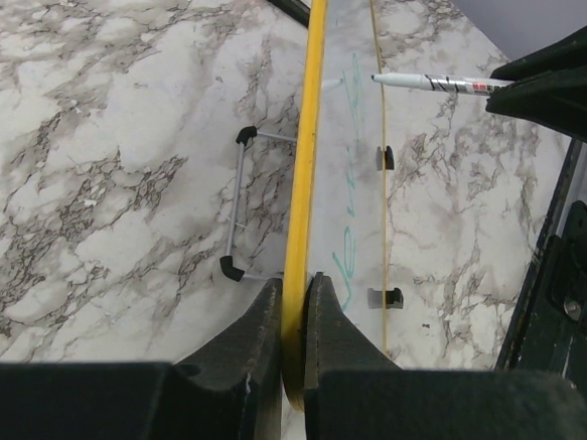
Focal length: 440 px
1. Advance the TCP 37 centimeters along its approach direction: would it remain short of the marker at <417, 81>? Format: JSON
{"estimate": false}
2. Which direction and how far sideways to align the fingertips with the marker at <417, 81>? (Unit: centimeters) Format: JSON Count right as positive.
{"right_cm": 7}
